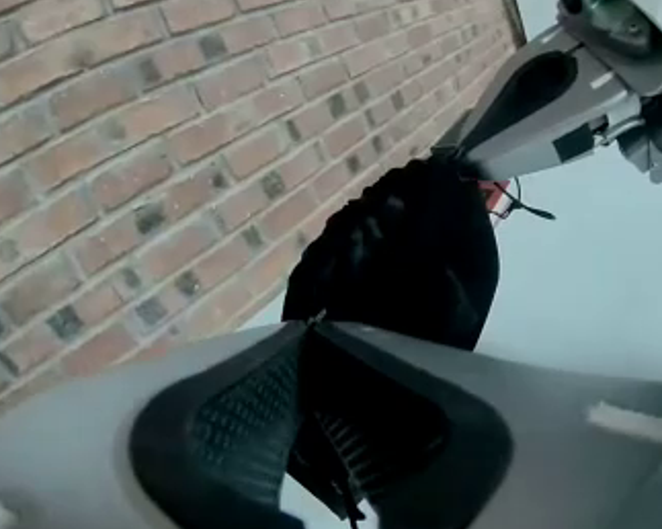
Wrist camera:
distance from the spot at pixel [103, 121] to the spot at pixel [60, 152]? Answer in mm. Number only.
66
which is deeper the spot at pixel [185, 304] or the spot at pixel [60, 152]
spot at pixel [185, 304]
Relative to the camera, is the spot at pixel [205, 327] nearer than the spot at pixel [162, 175]? Return a boolean.
False
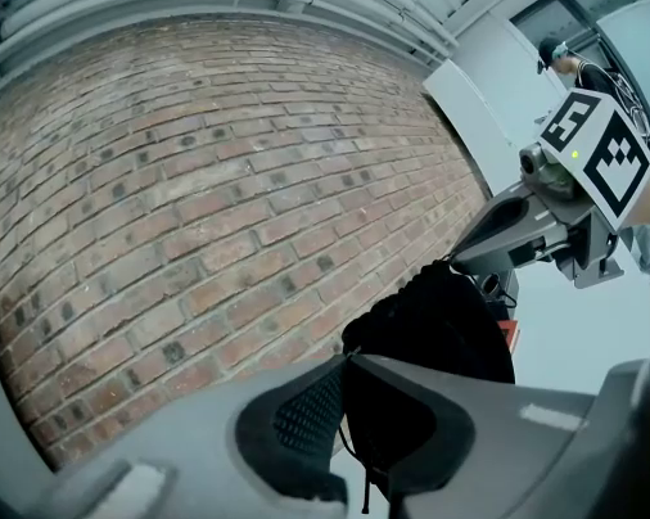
distance from the spot at pixel [323, 192] to the spot at pixel [303, 355]? Answer in mm. Number only.
396
which is deeper the spot at pixel [256, 383] or the spot at pixel [324, 334]
spot at pixel [324, 334]
Relative to the camera, is the spot at pixel [332, 263] nearer than the spot at pixel [303, 355]? Return a boolean.
False
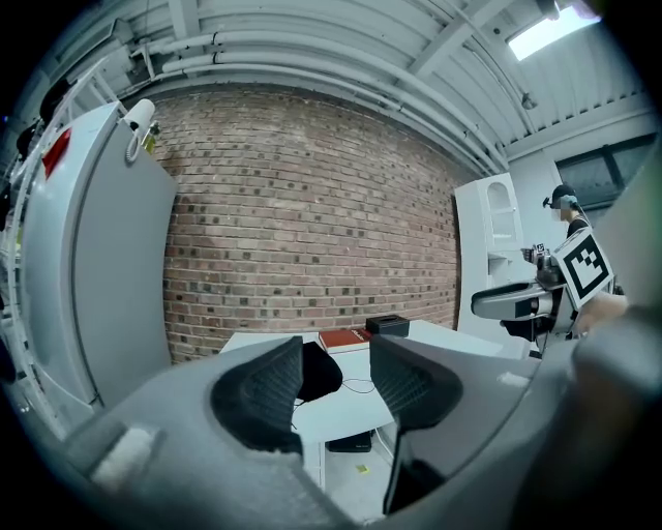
distance from the spot at pixel [302, 230] to the bag at [319, 374]? Answer in mm. Number only.
667
which is deeper the spot at pixel [353, 130] or the spot at pixel [213, 270]
spot at pixel [353, 130]
Relative to the camera, is the bag at [319, 374] nearer than the spot at pixel [352, 403]? Return a boolean.
False
